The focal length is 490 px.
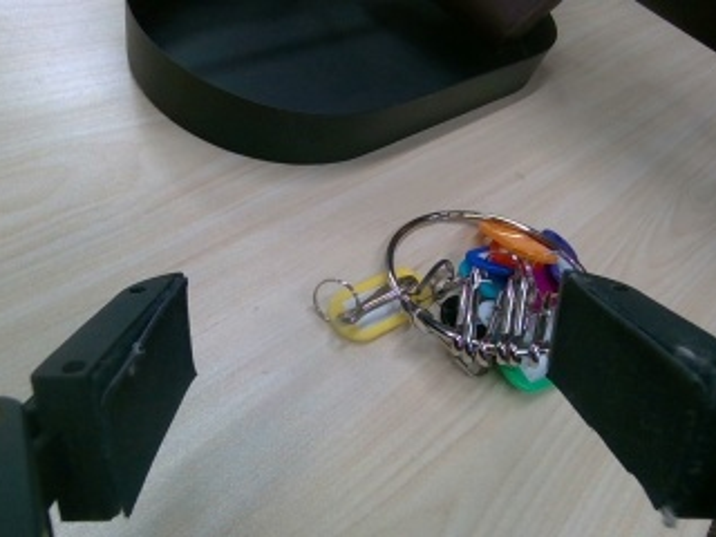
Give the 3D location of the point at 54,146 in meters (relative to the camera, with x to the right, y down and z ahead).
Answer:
(-0.123, -0.049, 0.187)

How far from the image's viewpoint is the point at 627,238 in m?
0.274

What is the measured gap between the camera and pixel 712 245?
0.297 metres

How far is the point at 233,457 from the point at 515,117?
0.265m

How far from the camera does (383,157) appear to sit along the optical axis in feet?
0.815

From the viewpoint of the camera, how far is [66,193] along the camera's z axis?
0.177 meters

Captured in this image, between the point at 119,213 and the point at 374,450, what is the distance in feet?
0.419

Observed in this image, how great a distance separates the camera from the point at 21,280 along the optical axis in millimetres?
153

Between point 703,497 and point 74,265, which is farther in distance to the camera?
point 74,265

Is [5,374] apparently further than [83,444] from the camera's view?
Yes

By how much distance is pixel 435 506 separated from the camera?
0.156 metres

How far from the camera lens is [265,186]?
211 mm

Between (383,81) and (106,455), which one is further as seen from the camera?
(383,81)

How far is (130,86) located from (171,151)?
45mm

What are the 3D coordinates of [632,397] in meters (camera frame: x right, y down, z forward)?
(0.043, 0.020, 0.079)

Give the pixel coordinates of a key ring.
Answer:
(475,296)

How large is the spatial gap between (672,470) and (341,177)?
0.596 feet

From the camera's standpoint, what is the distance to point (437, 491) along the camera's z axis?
15.9cm
